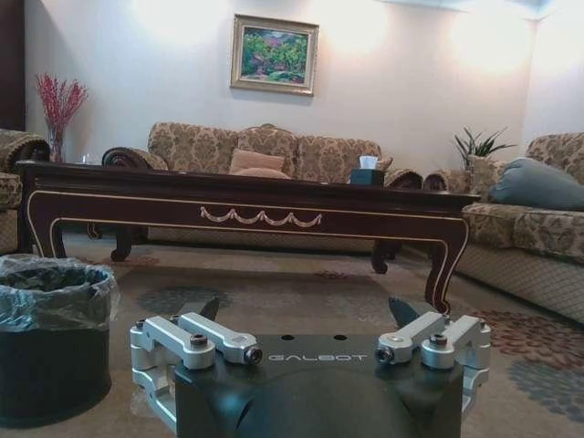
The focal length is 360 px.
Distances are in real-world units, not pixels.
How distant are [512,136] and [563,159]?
1679mm

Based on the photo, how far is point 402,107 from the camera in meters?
3.51

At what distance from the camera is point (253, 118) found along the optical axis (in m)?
3.39

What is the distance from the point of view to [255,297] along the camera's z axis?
1.56m

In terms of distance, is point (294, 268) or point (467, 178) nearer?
point (294, 268)

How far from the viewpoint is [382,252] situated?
84.94 inches

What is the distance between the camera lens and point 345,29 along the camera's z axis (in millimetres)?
3390

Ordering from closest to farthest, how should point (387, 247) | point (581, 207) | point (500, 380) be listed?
point (500, 380)
point (581, 207)
point (387, 247)

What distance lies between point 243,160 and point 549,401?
8.458ft

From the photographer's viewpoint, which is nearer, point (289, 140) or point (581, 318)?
point (581, 318)

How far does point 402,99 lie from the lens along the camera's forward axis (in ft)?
11.51

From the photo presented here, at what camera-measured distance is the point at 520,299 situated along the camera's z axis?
1.77 m

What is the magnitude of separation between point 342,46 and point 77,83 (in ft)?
8.07

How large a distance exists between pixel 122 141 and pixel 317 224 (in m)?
2.61

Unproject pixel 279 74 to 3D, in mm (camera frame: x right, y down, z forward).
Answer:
(-72, -1395, 3370)

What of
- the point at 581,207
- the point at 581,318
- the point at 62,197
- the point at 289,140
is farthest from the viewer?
the point at 289,140

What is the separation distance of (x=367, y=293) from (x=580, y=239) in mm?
867

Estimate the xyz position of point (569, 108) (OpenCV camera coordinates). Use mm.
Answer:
(2502, -1006, 3129)

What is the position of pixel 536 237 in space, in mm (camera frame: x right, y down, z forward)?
(1085, 71, 1540)

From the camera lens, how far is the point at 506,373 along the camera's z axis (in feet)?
3.33

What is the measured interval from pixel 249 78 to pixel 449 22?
205.0cm

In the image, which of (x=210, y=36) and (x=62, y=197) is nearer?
(x=62, y=197)

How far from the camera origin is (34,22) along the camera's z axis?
3.13 metres
